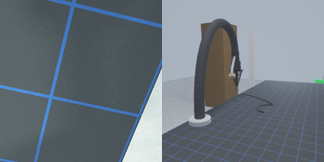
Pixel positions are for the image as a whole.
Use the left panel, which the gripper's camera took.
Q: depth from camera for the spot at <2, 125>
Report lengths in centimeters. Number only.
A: 17.1
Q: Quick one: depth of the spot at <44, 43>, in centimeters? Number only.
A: 15.2
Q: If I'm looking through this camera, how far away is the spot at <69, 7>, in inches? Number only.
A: 5.7
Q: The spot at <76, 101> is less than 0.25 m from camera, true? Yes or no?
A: yes
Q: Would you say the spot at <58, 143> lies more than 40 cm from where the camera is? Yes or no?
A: no
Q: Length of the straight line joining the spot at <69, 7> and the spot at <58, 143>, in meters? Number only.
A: 0.072
